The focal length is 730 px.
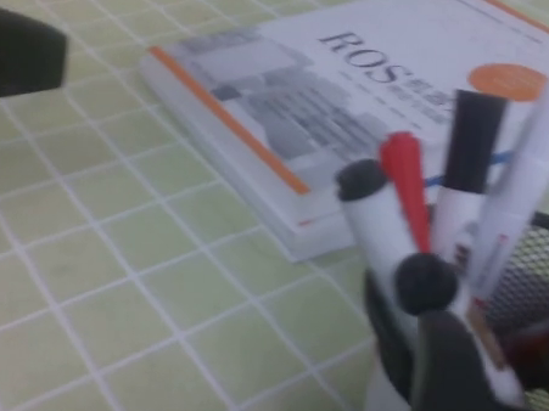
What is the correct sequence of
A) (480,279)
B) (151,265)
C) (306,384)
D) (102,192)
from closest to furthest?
(480,279) < (306,384) < (151,265) < (102,192)

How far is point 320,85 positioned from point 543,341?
0.904 feet

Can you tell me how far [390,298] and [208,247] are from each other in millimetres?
202

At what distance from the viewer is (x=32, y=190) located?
42.1 cm

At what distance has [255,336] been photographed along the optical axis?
33.6 centimetres

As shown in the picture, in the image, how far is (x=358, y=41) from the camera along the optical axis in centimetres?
50.8

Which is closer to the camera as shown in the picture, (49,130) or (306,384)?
(306,384)

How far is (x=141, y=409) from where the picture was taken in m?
0.303

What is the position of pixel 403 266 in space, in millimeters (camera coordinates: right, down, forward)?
(30, 14, 171)

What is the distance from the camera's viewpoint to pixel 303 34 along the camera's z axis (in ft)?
1.684

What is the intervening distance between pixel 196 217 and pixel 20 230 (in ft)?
0.302

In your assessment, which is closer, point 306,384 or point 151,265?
point 306,384

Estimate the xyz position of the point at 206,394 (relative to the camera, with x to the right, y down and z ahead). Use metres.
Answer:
(-0.029, 0.080, 0.309)

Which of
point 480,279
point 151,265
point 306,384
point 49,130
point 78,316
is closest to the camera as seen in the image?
point 480,279

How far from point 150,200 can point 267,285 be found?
9.4 cm

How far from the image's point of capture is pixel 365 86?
457mm

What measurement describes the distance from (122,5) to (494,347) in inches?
20.53

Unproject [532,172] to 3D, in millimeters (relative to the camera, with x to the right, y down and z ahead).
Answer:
(80, -10, 228)

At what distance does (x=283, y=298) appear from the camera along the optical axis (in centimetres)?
35.7

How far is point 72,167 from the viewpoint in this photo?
440 mm

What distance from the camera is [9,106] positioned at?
1.617 ft

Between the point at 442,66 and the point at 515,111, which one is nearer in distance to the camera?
the point at 515,111

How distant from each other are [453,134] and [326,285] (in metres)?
0.152
